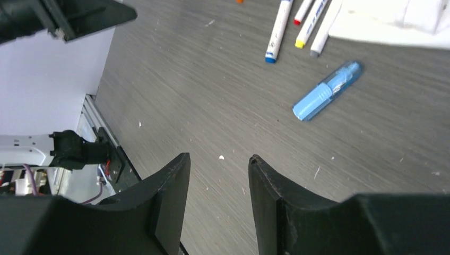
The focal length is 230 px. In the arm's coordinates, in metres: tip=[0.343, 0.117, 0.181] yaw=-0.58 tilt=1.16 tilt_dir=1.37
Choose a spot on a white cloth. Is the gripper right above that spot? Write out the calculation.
White cloth: pixel (396, 22)
Going straight down, the gripper lands at: (309, 160)
Gap right in the image ≈ 0.098 m
Gap up in the image ≈ 0.125 m
Image right, in the arm's axes = (cos(yaw), sin(yaw)) = (cos(-0.58), sin(-0.58)) = (0.836, -0.548)
Image up, in the arm's axes = (-sin(yaw), cos(yaw)) = (0.548, 0.836)
Move = gap right · image right + gap up · image up = 0.098 · (0.836, -0.548) + 0.125 · (0.548, 0.836) = (0.150, 0.051) m
New position = tip + move = (0.343, 0.117) + (0.150, 0.051) = (0.493, 0.168) m
Length of the move = √(0.150² + 0.051²) = 0.158 m
Lined up (within 0.02 m)? 0.158 ≥ 0.02, so no
